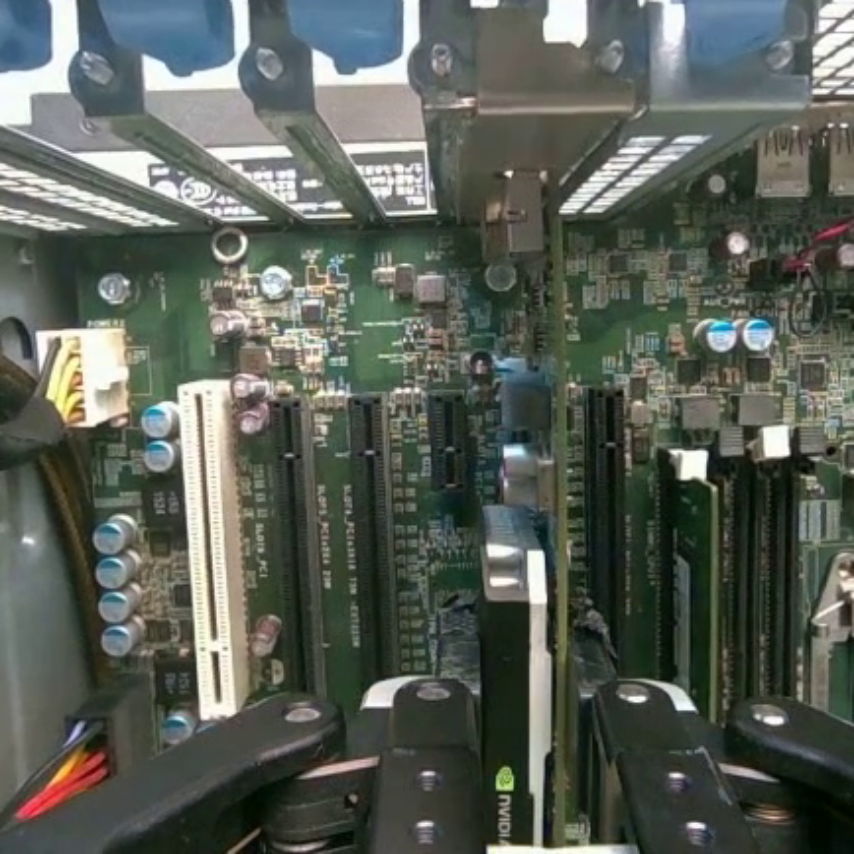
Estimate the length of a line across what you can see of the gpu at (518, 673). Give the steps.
Actual size ≈ 1.2 cm
Edges: (480, 674), (551, 673)
Size in pixels = √((551 − 480)² + (674 − 673)²) = 71 px
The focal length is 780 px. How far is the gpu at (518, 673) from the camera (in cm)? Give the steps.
Depth = focal length × actual size / size in pixels = 780 × 1.2 / 71 = 13.2 cm
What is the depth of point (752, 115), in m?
0.098
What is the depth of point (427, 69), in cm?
9.3
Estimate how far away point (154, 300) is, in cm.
20.1
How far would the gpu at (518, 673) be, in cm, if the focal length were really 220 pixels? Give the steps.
Depth = focal length × actual size / size in pixels = 220 × 1.2 / 71 = 3.7 cm
